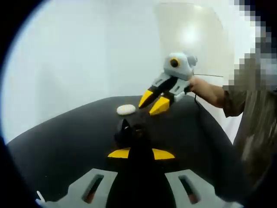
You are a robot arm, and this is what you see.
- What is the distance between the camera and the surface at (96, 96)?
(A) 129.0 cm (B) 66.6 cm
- B
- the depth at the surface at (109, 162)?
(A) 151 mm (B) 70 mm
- B
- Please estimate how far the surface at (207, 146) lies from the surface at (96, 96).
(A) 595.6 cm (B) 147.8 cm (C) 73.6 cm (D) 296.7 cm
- C
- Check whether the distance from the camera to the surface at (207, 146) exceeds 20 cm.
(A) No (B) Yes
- A
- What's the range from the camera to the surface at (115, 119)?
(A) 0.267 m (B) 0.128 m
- A
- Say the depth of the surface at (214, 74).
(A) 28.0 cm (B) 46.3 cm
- B
